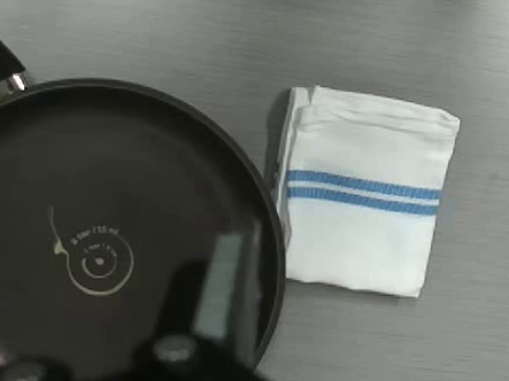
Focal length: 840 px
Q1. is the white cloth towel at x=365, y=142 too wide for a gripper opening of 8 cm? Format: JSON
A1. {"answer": true}

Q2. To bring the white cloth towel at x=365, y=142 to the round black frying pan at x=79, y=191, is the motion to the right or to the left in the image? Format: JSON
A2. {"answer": "left"}

